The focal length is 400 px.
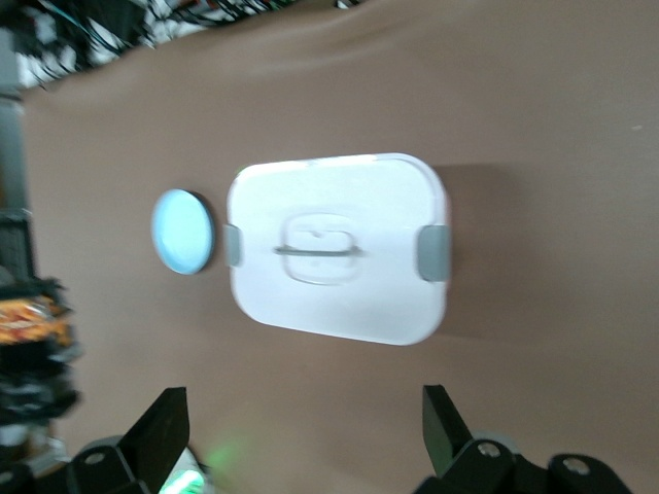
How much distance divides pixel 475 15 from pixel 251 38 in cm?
40.8

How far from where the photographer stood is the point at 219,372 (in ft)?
2.92

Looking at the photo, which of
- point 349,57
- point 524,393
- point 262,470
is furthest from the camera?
point 262,470

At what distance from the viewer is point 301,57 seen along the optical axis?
697 millimetres

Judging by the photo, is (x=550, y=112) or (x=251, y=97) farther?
(x=251, y=97)

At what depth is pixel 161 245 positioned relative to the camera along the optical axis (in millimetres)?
906

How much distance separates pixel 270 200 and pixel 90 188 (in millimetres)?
763

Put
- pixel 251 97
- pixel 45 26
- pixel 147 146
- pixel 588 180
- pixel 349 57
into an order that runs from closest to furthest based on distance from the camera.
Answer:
pixel 588 180 → pixel 349 57 → pixel 251 97 → pixel 147 146 → pixel 45 26

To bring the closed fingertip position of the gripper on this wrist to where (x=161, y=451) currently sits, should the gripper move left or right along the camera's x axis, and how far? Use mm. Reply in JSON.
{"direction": "left", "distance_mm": 43}

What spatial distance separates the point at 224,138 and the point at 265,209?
308 mm

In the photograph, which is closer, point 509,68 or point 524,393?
point 509,68

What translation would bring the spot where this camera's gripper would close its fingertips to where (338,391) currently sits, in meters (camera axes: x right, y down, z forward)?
(0.022, 0.204, 0.569)

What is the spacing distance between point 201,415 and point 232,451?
0.11m

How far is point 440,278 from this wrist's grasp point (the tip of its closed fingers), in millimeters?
326

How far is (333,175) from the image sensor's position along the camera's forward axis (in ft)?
1.69

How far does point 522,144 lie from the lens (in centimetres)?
53.9

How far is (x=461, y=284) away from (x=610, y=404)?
0.797ft

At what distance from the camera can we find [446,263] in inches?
18.24

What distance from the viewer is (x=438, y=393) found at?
13.8 cm

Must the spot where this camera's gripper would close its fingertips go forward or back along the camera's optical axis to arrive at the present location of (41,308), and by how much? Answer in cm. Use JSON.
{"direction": "forward", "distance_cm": 6.3}

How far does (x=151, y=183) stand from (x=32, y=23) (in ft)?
1.89

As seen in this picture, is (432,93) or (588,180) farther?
(432,93)

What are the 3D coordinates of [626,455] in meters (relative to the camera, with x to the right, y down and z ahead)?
(0.386, 0.271, 0.518)

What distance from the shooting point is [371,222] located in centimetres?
49.5

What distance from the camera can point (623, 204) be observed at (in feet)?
1.61

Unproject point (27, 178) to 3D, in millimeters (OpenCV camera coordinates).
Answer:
(-963, -222, 1247)

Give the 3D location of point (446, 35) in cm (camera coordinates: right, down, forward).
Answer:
(16.6, -30.9, 57.3)
